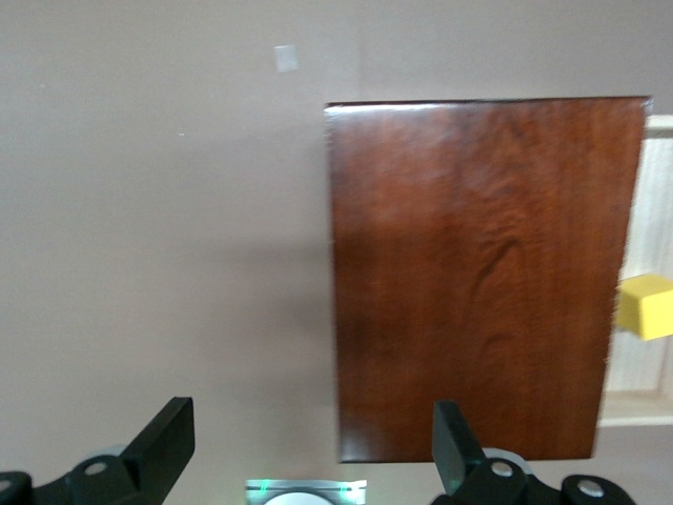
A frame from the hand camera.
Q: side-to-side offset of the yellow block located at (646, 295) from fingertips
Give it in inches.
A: 12.8 inches right
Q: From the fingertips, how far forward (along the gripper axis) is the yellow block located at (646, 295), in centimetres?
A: 25.2 centimetres
